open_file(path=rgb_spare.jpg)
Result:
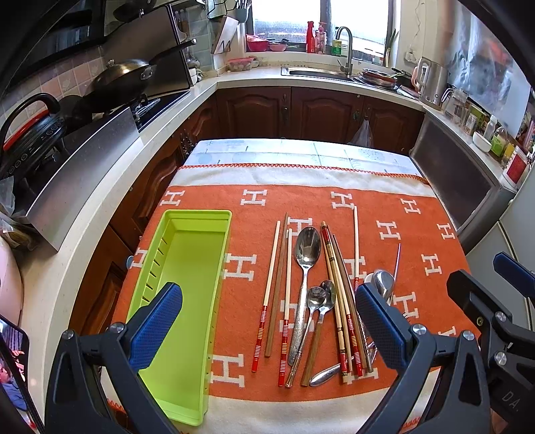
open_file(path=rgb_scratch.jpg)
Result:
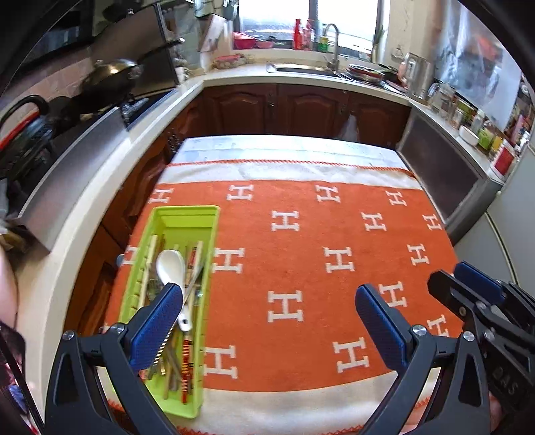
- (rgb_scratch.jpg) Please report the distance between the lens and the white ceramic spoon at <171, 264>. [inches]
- 10.8 inches.
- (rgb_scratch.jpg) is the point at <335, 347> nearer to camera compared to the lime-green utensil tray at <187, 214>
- Yes.
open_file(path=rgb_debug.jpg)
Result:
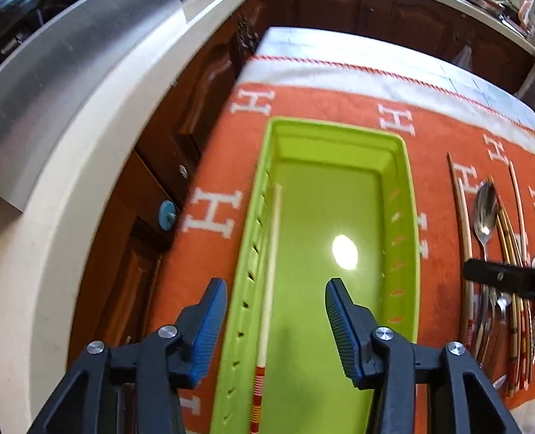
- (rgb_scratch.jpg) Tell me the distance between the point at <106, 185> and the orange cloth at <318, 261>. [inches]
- 15.8 inches.
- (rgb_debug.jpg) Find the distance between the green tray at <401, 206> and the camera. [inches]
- 7.0 inches.
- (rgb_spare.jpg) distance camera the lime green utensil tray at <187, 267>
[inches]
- 11.9 inches.
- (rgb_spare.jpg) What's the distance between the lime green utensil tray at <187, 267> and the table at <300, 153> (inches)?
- 15.1 inches.
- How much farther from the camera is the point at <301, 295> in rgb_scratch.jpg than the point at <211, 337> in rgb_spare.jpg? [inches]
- 2.4 inches.
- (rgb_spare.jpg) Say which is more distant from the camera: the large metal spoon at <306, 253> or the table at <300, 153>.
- The table.
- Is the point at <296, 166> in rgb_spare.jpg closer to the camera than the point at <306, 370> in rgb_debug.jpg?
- No.
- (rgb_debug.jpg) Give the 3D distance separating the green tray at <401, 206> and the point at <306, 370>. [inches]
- 5.7 inches.
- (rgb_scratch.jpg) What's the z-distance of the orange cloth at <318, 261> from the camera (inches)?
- 12.3 inches.
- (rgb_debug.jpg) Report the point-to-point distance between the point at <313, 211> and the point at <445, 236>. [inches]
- 5.2 inches.
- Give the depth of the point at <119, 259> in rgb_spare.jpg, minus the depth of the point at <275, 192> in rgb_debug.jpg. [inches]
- 4.9 inches.
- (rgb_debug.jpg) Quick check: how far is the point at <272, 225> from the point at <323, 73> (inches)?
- 9.5 inches.
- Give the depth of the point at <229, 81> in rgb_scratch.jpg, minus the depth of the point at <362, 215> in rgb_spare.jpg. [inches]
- 16.2 inches.
